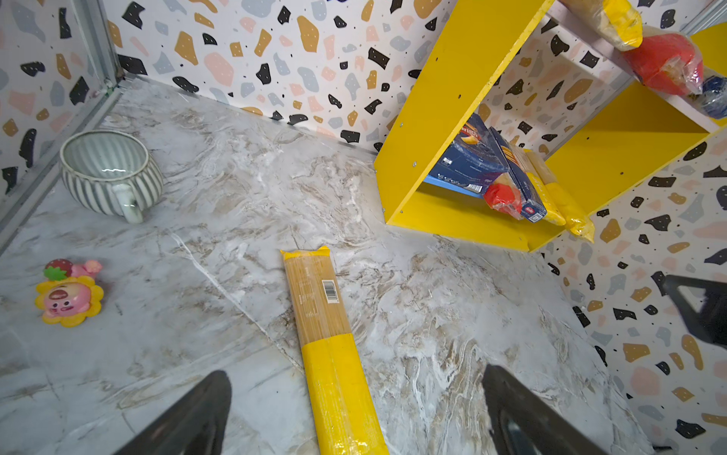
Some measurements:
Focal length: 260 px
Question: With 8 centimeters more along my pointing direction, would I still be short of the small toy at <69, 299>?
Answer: yes

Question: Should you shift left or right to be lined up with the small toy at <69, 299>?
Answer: left

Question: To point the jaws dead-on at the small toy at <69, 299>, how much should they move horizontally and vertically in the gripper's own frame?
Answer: left: 31.1 centimeters, down: 8.9 centimeters

